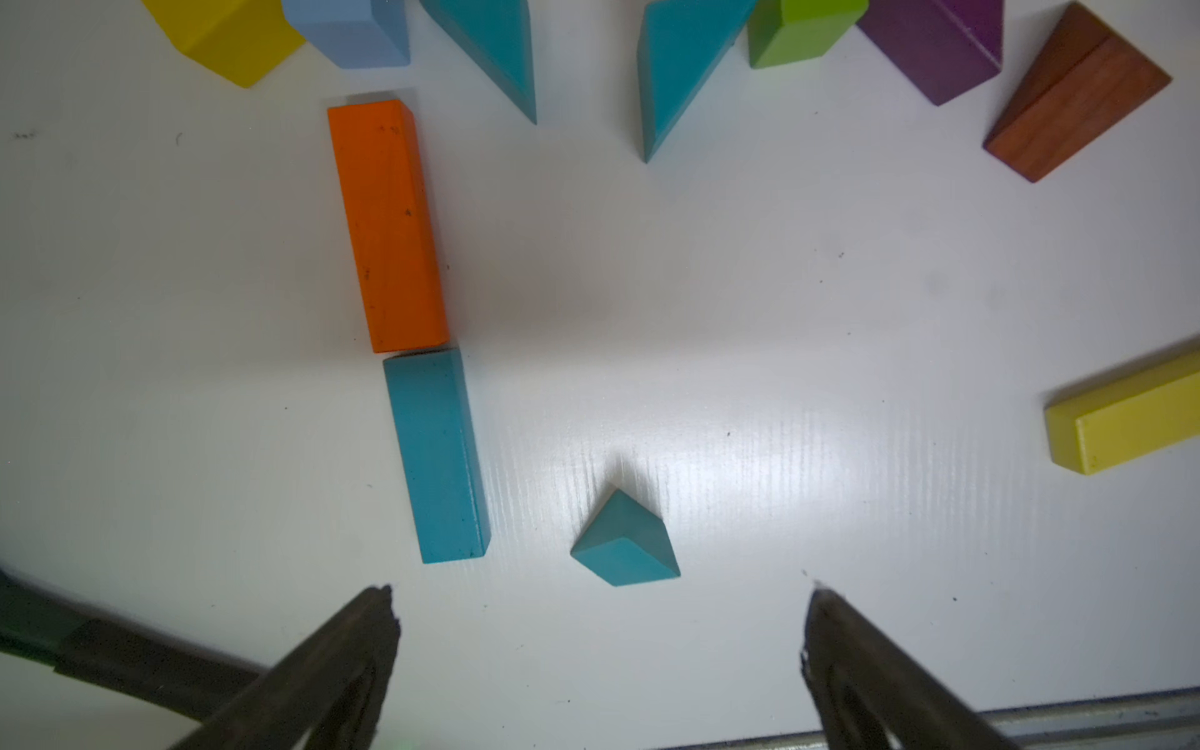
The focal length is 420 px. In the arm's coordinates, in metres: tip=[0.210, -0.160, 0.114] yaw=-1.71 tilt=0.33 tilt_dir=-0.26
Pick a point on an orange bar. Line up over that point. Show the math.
Orange bar: pixel (377, 154)
Going straight down, the gripper lands at: (589, 453)
Offset right in the image: about -0.082 m
Offset up in the image: about 0.119 m
Image right, in the arm's axes = (cos(yaw), sin(yaw)) = (cos(-1.71), sin(-1.71)) = (-0.139, -0.990)
Image up, in the arm's axes = (-sin(yaw), cos(yaw)) = (0.990, -0.139)
Move = offset right * image right + offset up * image up = -0.082 * (-0.139, -0.990) + 0.119 * (0.990, -0.139) = (0.129, 0.065) m
Goal = tip + move = (0.210, -0.160) + (0.129, 0.065) = (0.339, -0.095) m
Length of the move = sqrt(0.129^2 + 0.065^2) = 0.144 m
Already lined up (within 0.02 m)? 0.144 >= 0.02, so no
